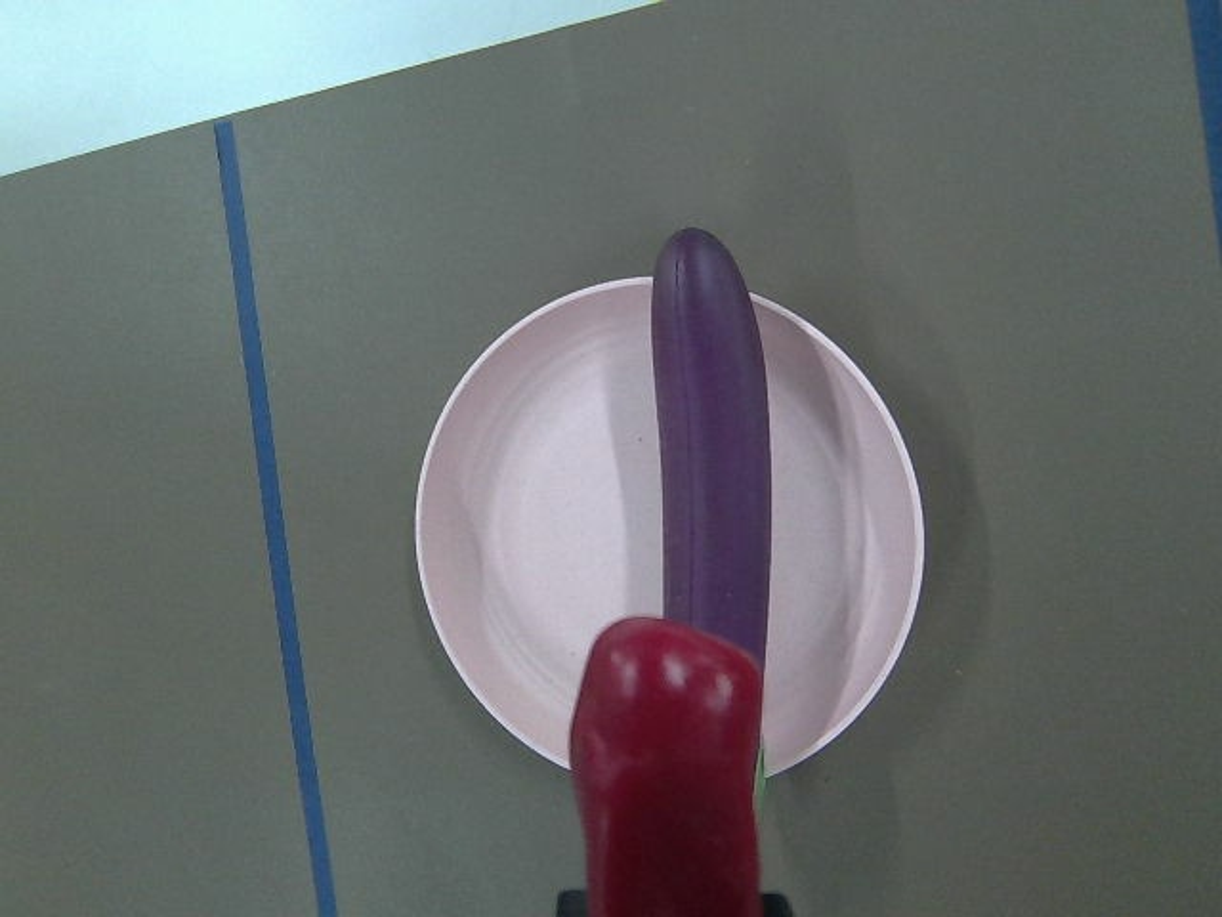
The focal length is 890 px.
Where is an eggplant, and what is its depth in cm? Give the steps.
Pixel: (711, 383)
Edge pixels: (662, 450), (769, 446)
Size in the image = sqrt((769 - 662)^2 + (450 - 446)^2) = 107 px
Physical size: about 3.8 cm
Depth = focal length * physical size / size in the image = 890 * 3.8 / 107 = 31.6 cm
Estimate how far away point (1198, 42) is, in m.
0.311
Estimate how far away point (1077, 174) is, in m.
0.324
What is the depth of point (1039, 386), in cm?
33.1
